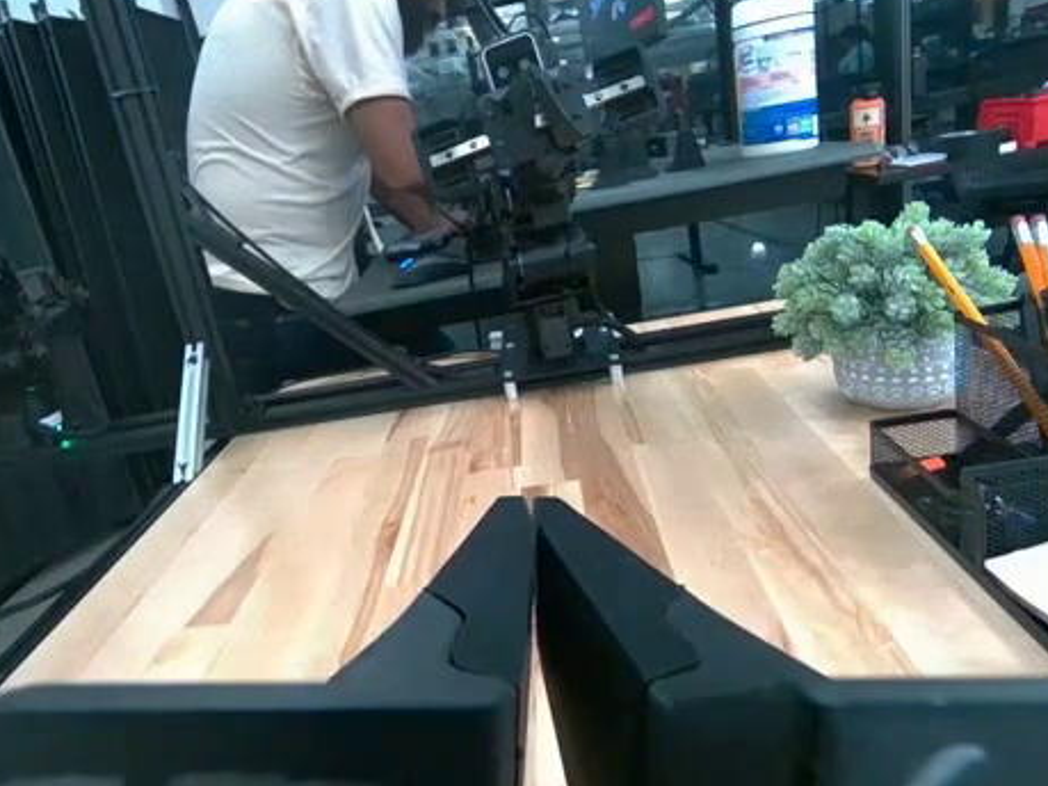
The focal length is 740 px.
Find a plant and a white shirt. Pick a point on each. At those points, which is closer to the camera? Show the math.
Plant: at (868, 307), depth ≈ 50.3 cm
White shirt: at (268, 62), depth ≈ 106.3 cm
Depths: 50.3 < 106.3
Closer to the camera: plant
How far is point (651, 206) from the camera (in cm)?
100.1
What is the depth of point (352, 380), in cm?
83.7
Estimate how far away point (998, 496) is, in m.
0.352
